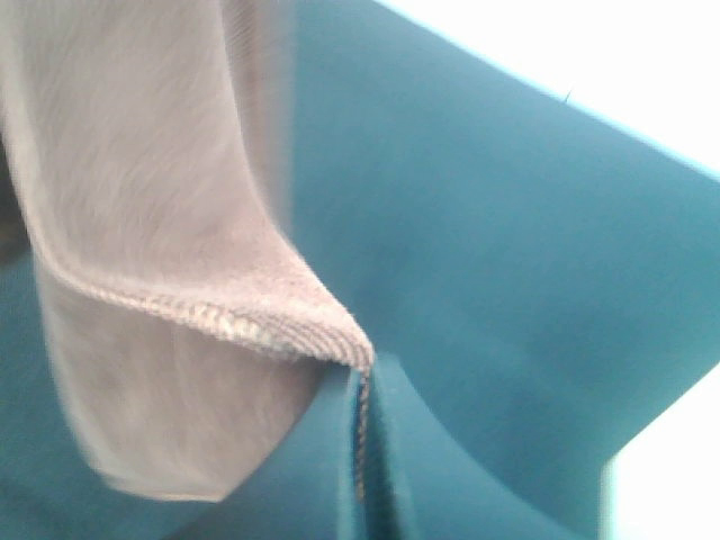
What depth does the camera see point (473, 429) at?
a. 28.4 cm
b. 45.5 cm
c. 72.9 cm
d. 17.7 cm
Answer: b
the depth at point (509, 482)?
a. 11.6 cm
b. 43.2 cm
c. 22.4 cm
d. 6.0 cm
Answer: b
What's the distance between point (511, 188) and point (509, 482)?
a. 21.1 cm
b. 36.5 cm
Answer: b
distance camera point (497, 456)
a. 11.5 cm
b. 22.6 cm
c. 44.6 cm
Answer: c
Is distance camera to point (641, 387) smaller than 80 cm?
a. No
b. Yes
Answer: b
